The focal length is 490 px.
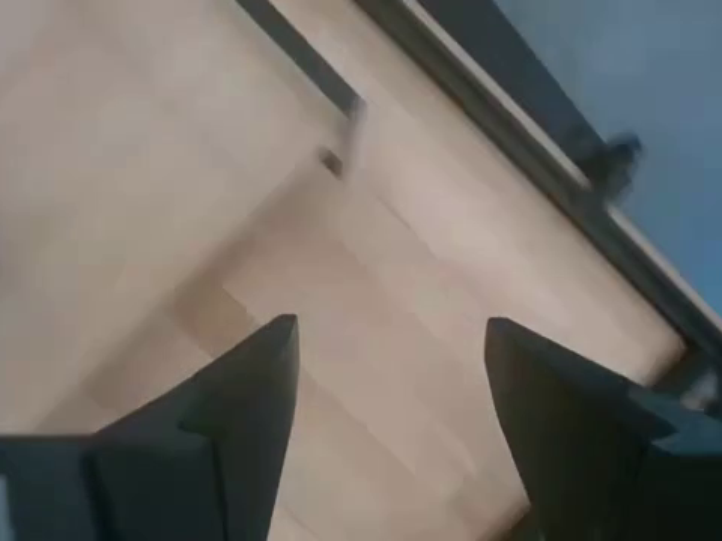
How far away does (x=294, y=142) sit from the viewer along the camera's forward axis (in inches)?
9.93

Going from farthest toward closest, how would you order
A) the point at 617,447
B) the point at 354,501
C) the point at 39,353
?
the point at 354,501 > the point at 39,353 > the point at 617,447

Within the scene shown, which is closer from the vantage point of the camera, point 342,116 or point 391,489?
point 342,116

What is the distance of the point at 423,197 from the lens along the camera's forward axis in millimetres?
403

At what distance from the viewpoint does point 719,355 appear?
406 mm

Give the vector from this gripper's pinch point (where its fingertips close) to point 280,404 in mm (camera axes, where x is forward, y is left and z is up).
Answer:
(-14, 22, -9)

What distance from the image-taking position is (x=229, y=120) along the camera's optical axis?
251 mm

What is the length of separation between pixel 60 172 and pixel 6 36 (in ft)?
0.253

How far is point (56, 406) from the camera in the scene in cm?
24.0

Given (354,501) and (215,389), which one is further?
(354,501)

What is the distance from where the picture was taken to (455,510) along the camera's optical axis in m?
0.397

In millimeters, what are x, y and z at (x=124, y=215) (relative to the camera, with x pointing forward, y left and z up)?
(246, 123, 29)

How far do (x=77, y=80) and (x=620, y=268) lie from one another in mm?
409

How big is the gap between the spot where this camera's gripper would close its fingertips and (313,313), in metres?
0.290

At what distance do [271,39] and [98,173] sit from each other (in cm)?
11.4

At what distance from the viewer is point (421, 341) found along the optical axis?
400 mm

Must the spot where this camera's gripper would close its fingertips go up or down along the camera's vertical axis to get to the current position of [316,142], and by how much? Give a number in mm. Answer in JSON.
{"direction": "up", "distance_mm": 85}

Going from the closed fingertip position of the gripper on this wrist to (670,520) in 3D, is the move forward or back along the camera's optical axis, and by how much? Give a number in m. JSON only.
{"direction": "back", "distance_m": 0.053}

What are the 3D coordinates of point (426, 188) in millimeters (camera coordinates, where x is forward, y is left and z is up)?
(404, -54, 68)

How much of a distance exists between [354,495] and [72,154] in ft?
1.046

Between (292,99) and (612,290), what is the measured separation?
0.311 meters

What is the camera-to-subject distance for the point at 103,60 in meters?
0.247

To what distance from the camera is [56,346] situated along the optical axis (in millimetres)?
241

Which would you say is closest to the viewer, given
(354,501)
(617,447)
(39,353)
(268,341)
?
(617,447)

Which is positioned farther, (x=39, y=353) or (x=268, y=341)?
(x=39, y=353)

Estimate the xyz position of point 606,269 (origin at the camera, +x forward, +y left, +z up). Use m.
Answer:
(0.411, -0.204, 0.001)

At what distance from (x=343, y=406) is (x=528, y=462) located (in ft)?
1.046
